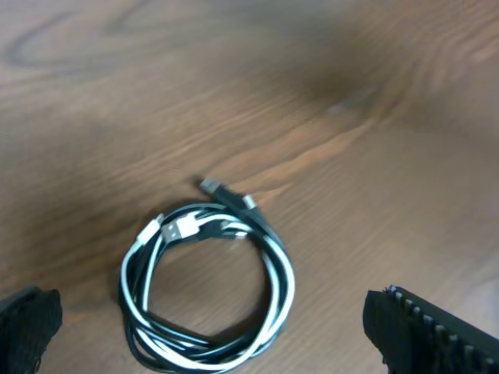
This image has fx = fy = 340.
To be in line with the plugs at (224, 192), the fingertips should slide 7 mm right.
